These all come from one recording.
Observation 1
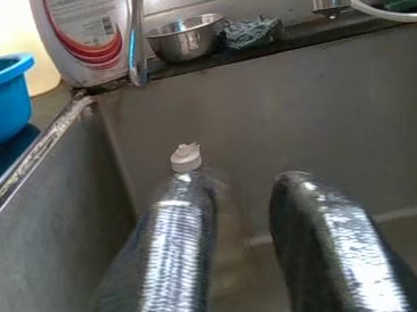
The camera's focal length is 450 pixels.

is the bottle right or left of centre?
Left.
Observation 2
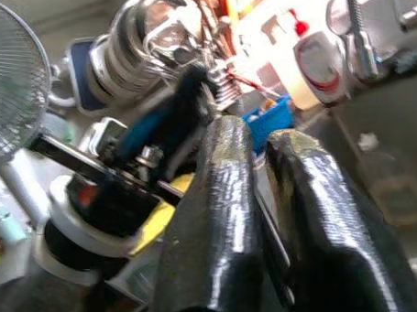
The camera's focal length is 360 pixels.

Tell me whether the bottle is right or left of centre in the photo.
Right.
